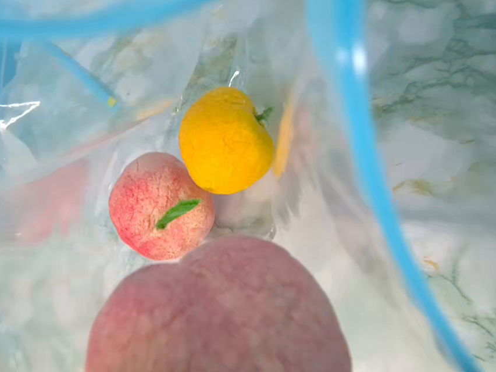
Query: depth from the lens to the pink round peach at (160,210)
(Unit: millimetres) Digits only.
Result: 279
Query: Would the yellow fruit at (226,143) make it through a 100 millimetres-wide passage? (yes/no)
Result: yes
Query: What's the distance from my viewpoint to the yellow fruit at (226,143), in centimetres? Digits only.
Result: 24.9
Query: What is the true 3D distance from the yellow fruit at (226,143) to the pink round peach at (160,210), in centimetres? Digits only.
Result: 6.8
